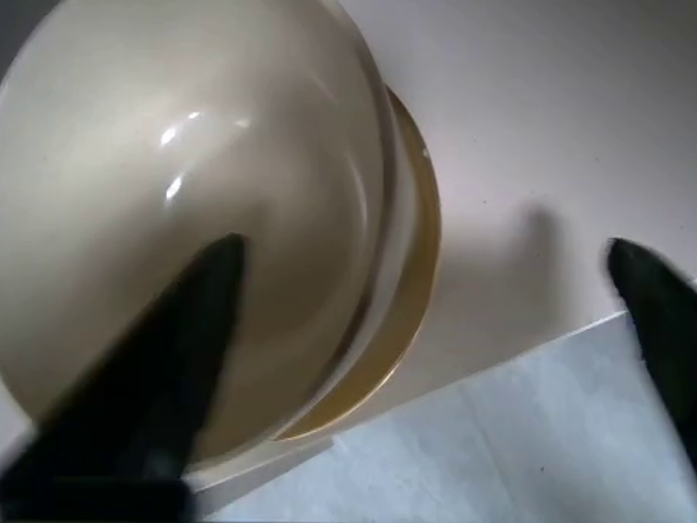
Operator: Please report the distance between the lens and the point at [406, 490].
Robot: around 59.4 centimetres
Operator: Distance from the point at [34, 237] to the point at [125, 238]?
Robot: around 2.5 centimetres
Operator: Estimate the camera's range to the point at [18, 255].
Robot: around 15.8 centimetres
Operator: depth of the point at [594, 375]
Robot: around 51.0 centimetres
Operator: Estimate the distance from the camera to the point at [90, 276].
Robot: around 16.9 centimetres
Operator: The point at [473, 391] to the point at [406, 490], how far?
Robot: around 14.7 centimetres
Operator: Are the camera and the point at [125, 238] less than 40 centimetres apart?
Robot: yep
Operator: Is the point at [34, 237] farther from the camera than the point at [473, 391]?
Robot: nope
